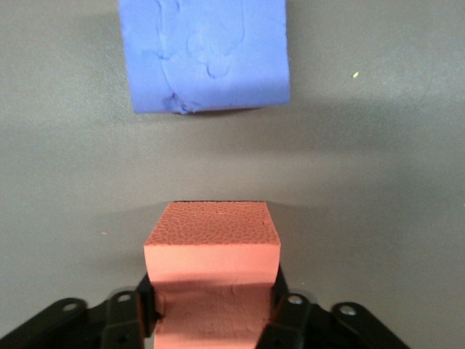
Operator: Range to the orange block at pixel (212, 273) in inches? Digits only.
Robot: 4.7
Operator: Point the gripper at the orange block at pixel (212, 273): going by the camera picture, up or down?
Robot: up
